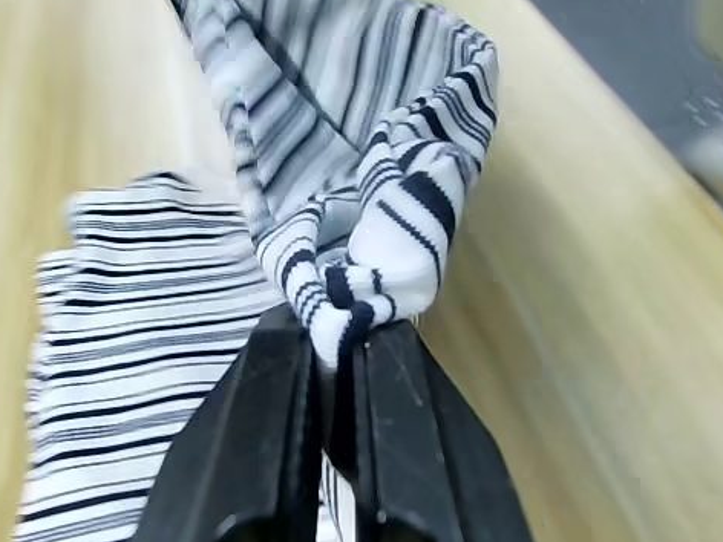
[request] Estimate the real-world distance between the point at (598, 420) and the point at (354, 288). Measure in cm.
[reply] Roughly 15.0 centimetres
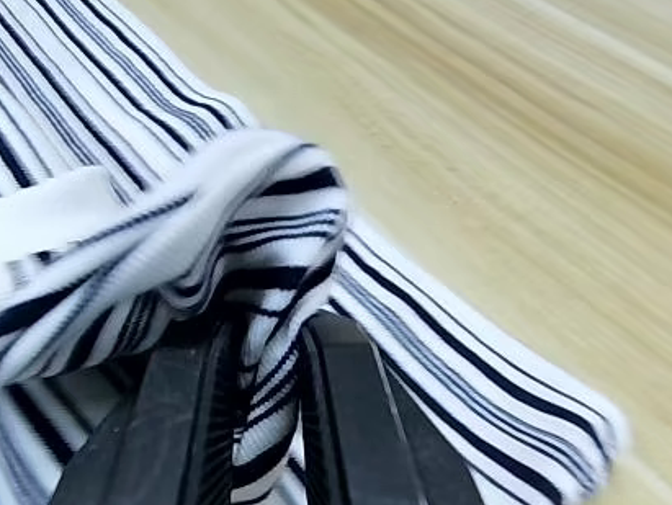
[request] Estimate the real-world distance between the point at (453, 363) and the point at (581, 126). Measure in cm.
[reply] Roughly 15.3 centimetres
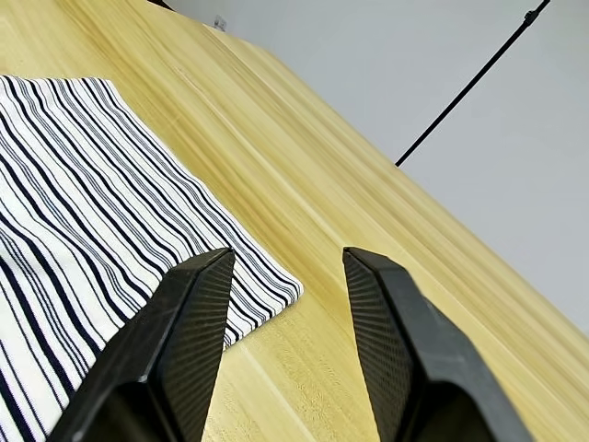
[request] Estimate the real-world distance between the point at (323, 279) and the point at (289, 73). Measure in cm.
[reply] Roughly 79.2 centimetres
